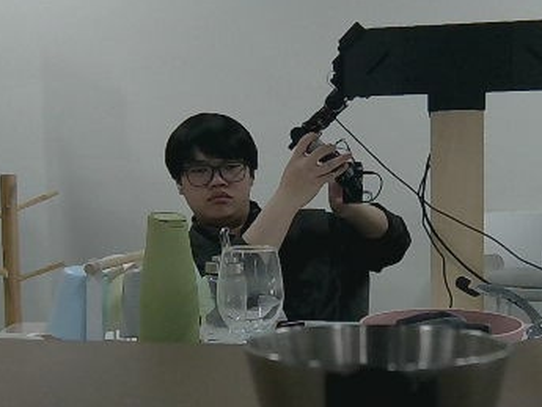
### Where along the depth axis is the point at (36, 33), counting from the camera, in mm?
2816

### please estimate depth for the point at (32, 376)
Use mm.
644

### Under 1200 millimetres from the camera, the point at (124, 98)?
no

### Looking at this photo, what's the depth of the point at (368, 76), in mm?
1310

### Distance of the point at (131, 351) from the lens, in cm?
73

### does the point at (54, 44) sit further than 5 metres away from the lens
no

